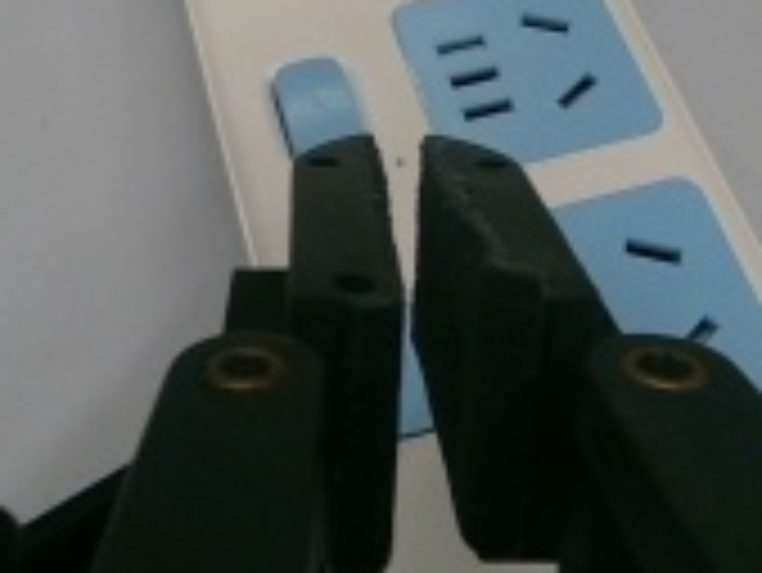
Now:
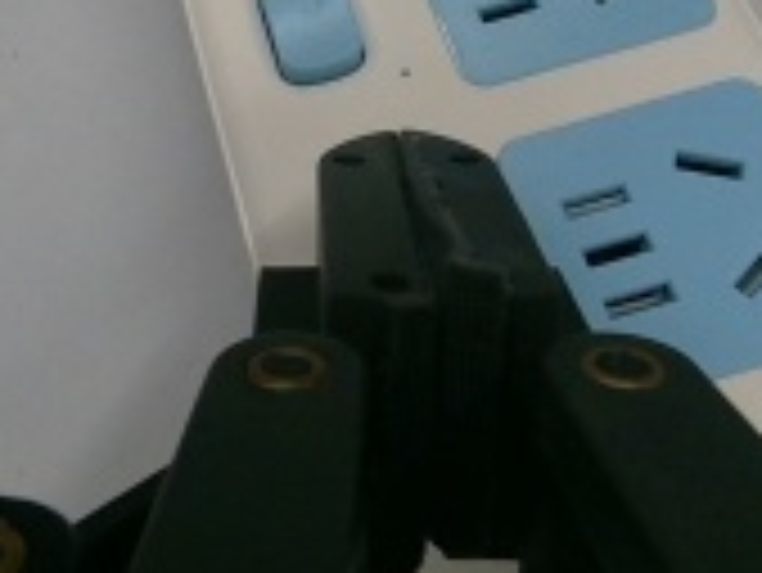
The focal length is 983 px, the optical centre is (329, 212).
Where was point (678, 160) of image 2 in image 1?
[628, 246]
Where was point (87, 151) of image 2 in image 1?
[110, 212]
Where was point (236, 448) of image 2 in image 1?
on the gripper
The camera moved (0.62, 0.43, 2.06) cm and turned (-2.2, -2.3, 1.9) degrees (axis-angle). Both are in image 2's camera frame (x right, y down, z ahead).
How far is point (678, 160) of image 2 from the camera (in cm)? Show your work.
Match in image 1: (628, 246)
Lens distortion: small
Without the rotation = (628, 246) rotated by (2.2, 2.3, -1.9) degrees = (672, 198)
Parallax in y = 198 − 160 = 38 px
Pixels from centre = 198 − 212 = -14 px
Depth = (focal length × move down − pixels from centre × move ahead) / parallax = (983 × 0.43 − (-14) × 2.06) / 38 = (422.69 − (-28.84)) / 38 = 451.53 / 38 = 11.9 cm
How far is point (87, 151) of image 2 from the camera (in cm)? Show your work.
Match in image 1: (110, 212)
Lens distortion: small
Without the rotation = (110, 212) rotated by (2.2, 2.3, -1.9) degrees = (150, 181)
Parallax in x = 150 − 87 = 63 px
Pixels from centre = 150 − 329 = -179 px
Depth = (focal length × move right − pixels from centre × move ahead) / parallax = (983 × 0.62 − (-179) × 2.06) / 63 = (609.46 − (-368.74)) / 63 = 978.2 / 63 = 15.5 cm
